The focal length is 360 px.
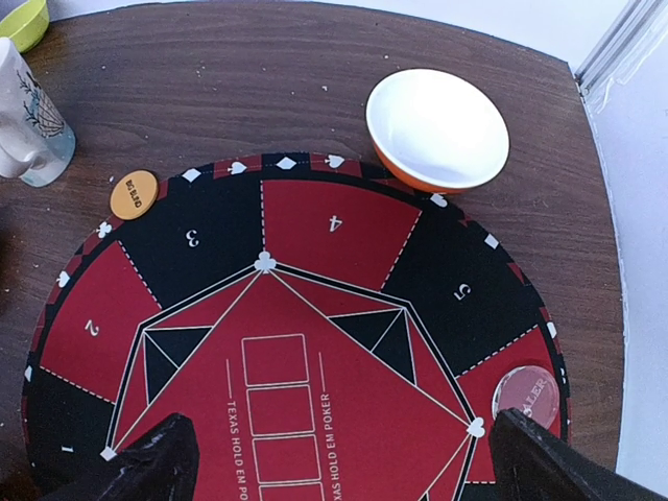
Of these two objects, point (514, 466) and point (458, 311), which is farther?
point (458, 311)

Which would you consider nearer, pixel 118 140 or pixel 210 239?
pixel 210 239

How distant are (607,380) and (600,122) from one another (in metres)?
0.362

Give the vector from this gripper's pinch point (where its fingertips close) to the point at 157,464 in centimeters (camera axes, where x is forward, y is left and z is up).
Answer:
(-2.1, 4.8, -0.1)

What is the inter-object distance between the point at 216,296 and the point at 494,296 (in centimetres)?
21.8

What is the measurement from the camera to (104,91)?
12.44 inches

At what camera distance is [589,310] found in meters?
0.272

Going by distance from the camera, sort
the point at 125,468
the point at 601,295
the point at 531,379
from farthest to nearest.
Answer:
the point at 601,295
the point at 531,379
the point at 125,468

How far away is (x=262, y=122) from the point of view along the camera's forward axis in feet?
1.013

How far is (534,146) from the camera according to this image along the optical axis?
326 millimetres

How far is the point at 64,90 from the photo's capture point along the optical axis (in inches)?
12.45

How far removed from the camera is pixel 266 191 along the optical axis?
0.283 meters

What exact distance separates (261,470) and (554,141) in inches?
16.57

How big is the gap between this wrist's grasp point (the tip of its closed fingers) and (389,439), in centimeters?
16.4

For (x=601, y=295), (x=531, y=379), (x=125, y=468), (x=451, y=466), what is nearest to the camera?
(x=125, y=468)

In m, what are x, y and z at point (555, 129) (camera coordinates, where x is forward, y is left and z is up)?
(0.338, -0.248, 0.134)

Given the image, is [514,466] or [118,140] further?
[118,140]

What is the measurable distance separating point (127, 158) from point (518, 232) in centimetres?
36.8

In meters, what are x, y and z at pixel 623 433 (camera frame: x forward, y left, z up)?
(0.235, -0.279, -0.183)

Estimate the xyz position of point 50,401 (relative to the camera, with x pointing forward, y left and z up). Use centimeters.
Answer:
(21.1, 24.4, -13.0)

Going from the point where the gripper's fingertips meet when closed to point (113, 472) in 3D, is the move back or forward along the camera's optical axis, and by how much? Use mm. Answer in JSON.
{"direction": "back", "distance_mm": 35}

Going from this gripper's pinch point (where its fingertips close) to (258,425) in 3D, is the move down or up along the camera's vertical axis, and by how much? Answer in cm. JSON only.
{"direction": "down", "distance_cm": 7.1}

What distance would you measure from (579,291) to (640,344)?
11.1cm

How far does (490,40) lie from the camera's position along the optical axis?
0.380 metres

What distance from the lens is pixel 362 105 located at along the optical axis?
0.322 meters

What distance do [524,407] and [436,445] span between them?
78mm

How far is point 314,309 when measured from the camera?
0.839 feet
